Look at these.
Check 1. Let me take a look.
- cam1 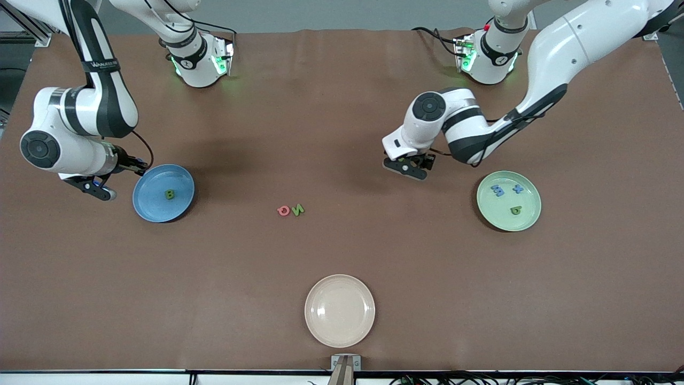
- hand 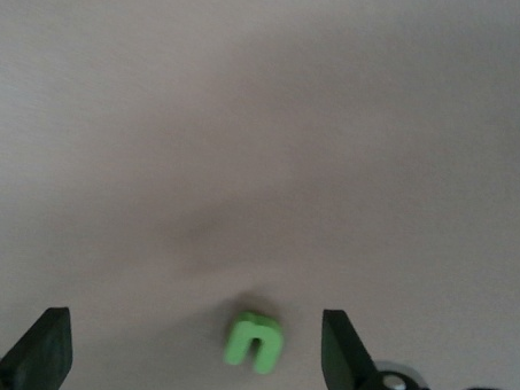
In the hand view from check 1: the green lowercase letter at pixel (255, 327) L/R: Right.
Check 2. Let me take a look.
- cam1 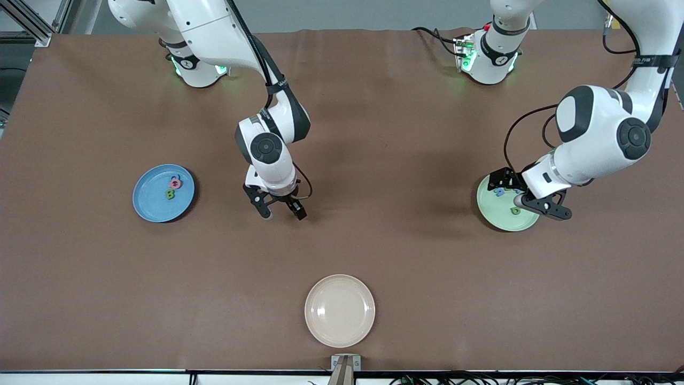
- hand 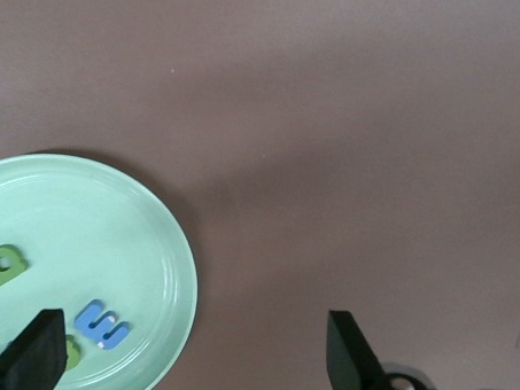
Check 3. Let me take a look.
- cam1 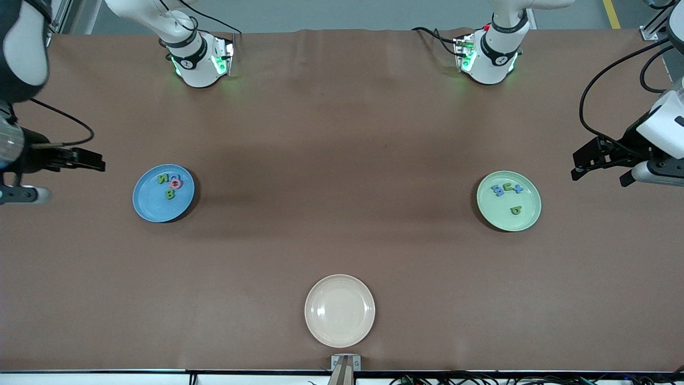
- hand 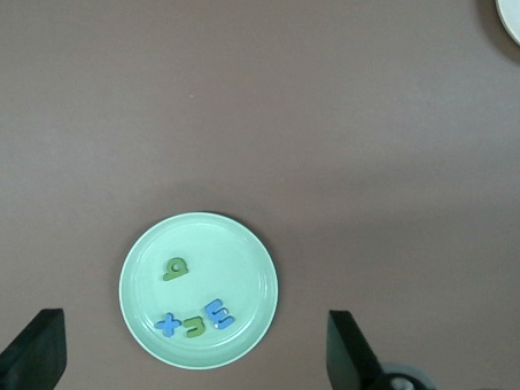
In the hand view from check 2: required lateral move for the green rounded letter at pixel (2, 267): Left.
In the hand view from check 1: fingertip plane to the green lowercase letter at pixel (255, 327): 3.4 centimetres.
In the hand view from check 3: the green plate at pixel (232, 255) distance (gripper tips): 42.3 centimetres.
